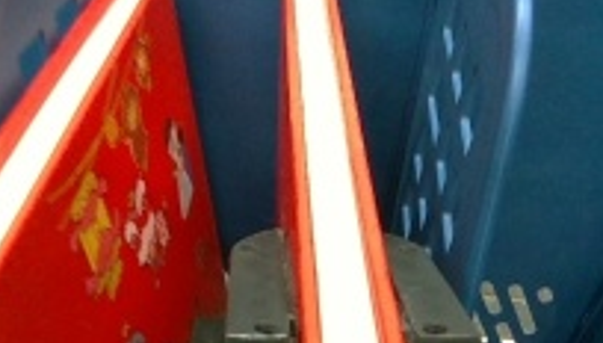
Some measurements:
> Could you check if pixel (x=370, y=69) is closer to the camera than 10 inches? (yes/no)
Yes.
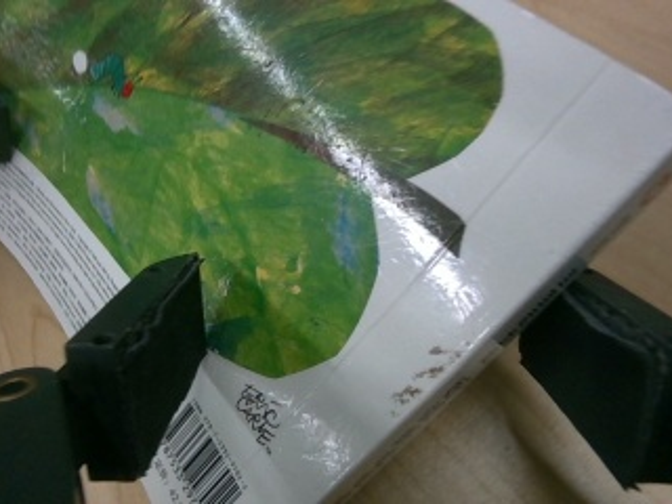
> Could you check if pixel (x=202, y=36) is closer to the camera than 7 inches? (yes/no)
Yes.
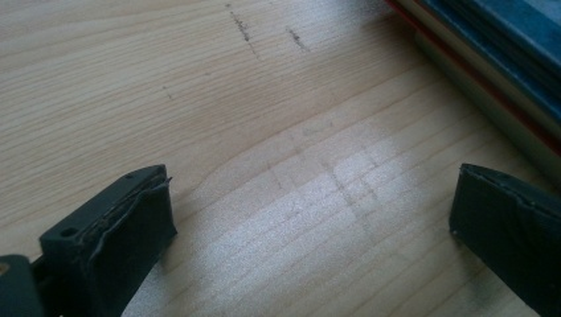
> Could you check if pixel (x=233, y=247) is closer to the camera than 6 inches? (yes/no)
Yes.
